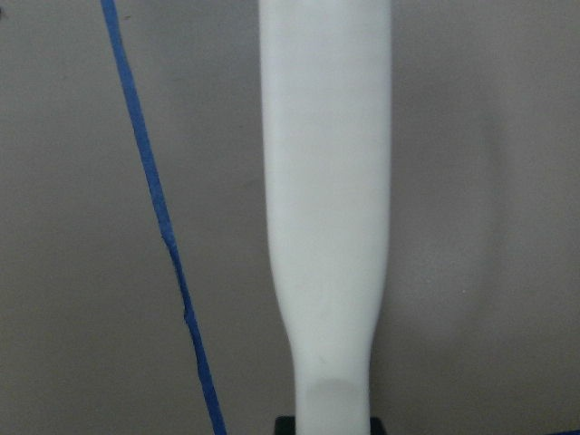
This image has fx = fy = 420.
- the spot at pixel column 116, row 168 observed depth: 31.0 centimetres
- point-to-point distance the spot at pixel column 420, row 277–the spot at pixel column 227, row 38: 21.5 centimetres
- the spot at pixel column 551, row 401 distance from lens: 30.0 centimetres
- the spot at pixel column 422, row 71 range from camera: 27.8 centimetres
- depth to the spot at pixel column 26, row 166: 31.7 centimetres
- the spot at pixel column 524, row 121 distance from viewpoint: 27.6 centimetres
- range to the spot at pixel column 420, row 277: 29.8 centimetres
